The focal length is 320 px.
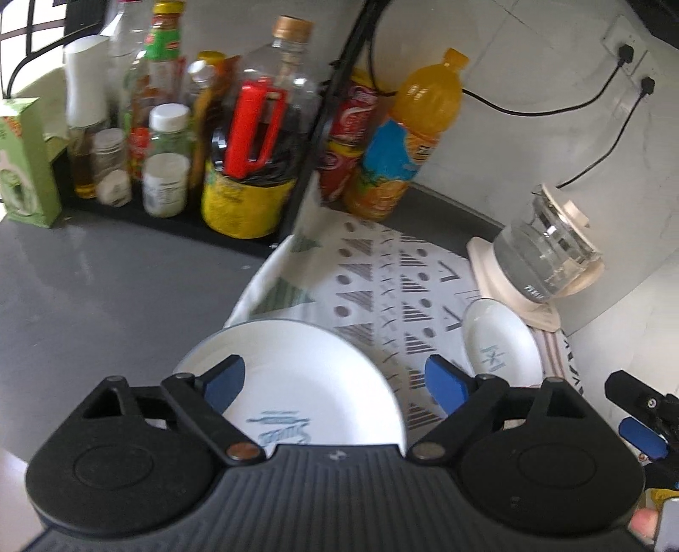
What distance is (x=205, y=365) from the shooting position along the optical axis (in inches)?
9.66

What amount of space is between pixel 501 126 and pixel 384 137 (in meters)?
0.216

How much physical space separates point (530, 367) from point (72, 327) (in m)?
0.597

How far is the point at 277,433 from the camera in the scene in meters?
0.254

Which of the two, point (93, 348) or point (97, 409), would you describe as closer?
point (97, 409)

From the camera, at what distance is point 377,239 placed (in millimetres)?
458

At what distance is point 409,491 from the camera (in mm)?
47

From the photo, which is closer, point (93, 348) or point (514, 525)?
point (514, 525)

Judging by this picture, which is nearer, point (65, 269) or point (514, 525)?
point (514, 525)

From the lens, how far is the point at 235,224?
1.059 ft

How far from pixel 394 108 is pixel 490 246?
0.321 meters

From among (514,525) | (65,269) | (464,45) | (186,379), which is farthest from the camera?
(464,45)

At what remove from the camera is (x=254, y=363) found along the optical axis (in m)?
0.277

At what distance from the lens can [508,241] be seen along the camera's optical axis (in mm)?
450

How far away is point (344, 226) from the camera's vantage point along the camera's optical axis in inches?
17.46

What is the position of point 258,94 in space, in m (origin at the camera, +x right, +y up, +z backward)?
(-0.064, 0.155, -0.221)

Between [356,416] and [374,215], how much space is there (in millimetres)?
296

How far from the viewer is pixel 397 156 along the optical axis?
38.4 cm

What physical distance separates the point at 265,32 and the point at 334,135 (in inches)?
7.06

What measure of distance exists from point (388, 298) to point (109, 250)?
1.153ft

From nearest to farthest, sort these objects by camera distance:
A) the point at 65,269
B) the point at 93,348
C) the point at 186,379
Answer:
the point at 186,379 < the point at 93,348 < the point at 65,269

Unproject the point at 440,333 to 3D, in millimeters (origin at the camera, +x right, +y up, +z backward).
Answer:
(139, -67, -403)

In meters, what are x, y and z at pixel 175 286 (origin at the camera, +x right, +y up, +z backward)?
(-0.172, -0.004, -0.306)
